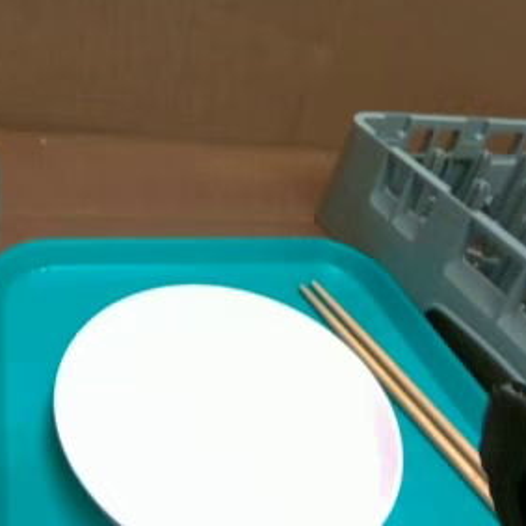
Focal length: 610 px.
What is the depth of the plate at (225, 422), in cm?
33.5
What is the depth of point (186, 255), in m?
0.458
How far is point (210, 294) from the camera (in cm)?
39.8
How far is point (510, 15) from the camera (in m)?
0.667
